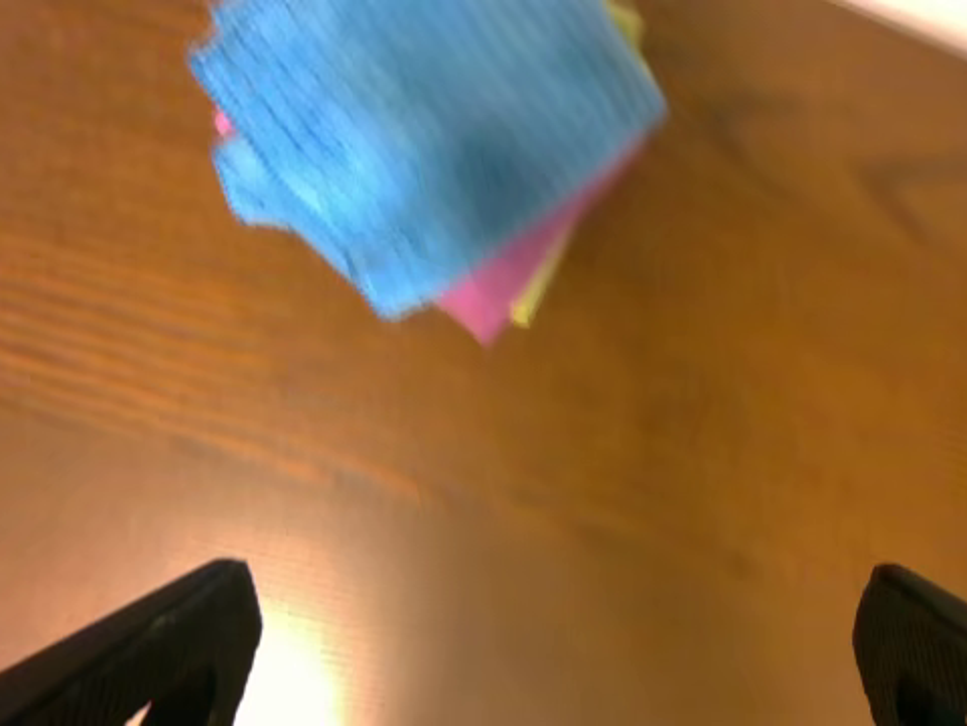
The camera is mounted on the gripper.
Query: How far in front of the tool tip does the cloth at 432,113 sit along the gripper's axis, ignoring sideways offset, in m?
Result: 0.196 m
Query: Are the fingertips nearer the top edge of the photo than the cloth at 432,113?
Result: no
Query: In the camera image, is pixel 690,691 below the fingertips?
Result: yes
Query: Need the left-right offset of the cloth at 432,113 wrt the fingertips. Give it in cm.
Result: left by 4.5 cm
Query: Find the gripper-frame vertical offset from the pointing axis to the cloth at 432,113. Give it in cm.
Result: up by 4.8 cm
